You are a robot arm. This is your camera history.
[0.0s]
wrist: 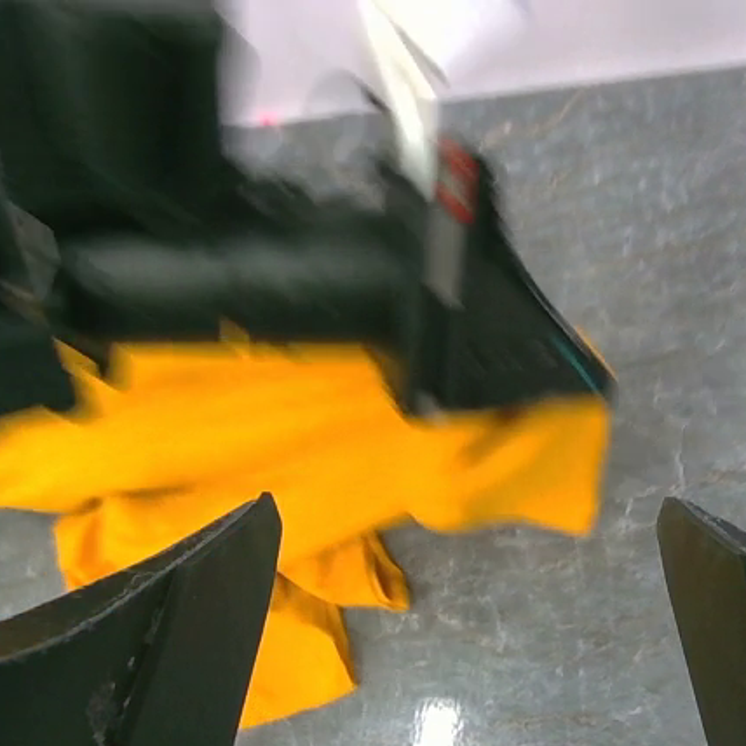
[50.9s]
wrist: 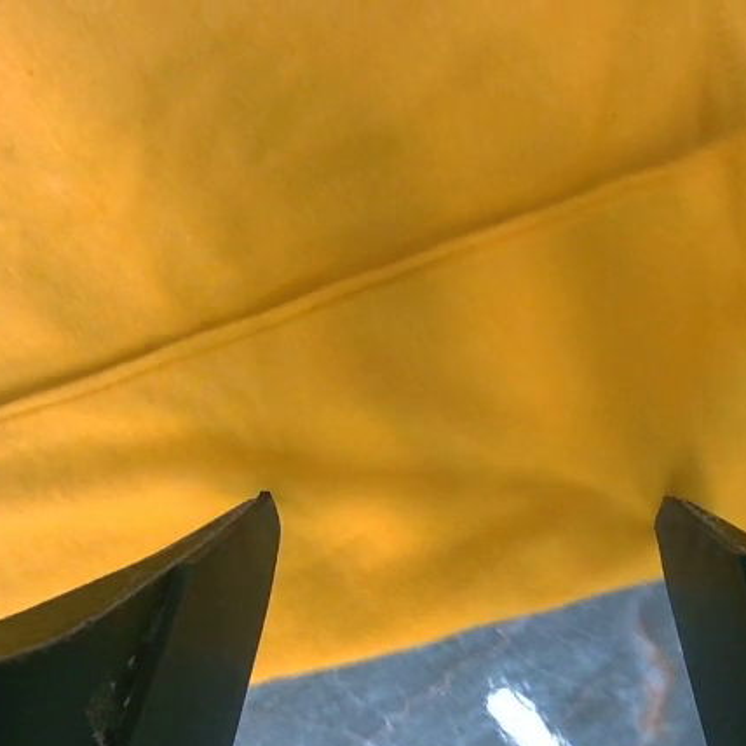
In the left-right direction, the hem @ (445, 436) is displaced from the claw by 0.5 cm left.
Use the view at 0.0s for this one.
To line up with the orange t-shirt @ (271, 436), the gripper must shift left.
